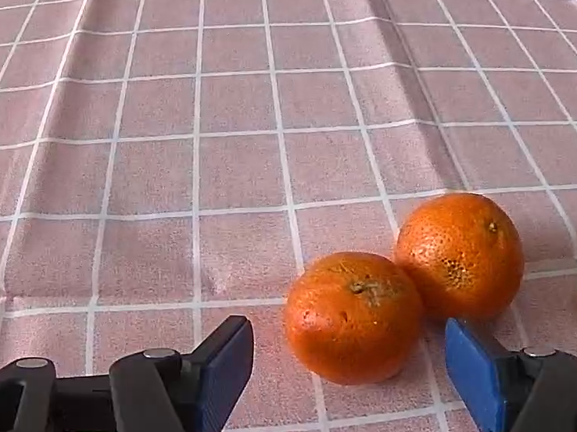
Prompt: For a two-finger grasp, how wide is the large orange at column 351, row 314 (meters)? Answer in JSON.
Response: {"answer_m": 0.04}

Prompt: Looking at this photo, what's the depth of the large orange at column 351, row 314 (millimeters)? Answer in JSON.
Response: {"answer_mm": 169}

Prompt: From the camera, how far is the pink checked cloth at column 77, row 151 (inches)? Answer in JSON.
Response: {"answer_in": 10}

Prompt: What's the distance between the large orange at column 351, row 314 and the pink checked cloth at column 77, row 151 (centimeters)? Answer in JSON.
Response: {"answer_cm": 16}

